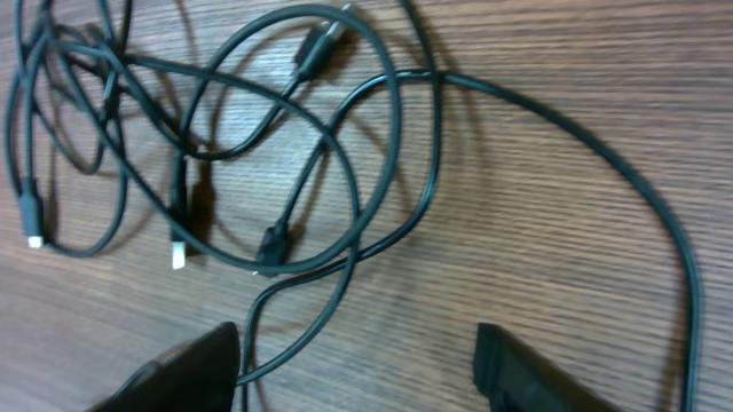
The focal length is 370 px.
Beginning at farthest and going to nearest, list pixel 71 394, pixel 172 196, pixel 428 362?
pixel 71 394, pixel 172 196, pixel 428 362

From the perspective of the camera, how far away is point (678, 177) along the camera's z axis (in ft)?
0.345

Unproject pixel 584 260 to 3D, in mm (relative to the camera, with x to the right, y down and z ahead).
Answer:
(69, 17, 115)

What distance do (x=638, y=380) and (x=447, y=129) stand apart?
98 mm

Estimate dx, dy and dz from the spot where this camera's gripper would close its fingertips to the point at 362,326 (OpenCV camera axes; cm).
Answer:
(0.0, 1.3, 5.1)

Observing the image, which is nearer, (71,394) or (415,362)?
(415,362)

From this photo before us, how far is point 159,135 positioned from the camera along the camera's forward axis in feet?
0.596

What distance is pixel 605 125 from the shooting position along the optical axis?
0.111 metres

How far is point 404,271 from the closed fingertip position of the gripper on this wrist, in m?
0.047

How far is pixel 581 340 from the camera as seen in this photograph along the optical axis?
4.59 inches

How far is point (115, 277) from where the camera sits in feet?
0.658

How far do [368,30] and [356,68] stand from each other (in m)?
0.015

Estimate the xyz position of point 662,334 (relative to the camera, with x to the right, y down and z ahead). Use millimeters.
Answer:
(88, 38, 109)

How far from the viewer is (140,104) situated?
0.553ft

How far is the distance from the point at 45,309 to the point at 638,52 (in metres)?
0.320

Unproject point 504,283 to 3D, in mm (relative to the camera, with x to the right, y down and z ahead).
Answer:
(48, 26, 125)

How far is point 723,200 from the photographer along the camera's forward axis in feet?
0.334

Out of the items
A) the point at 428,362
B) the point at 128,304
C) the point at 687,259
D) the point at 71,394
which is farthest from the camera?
the point at 71,394

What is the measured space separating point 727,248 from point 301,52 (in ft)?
0.485

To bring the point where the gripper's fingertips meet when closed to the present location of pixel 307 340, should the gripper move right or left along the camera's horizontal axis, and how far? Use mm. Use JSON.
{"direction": "left", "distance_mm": 22}

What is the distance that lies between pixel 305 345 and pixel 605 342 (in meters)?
0.106

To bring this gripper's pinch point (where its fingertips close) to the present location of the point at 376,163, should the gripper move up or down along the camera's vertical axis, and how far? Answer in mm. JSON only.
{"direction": "up", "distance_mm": 51}

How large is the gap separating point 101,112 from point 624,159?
8.84 inches

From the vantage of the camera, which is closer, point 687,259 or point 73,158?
point 687,259

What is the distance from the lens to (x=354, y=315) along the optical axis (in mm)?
147

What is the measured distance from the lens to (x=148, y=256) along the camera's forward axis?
0.189 m

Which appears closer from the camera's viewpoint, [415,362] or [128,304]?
[415,362]
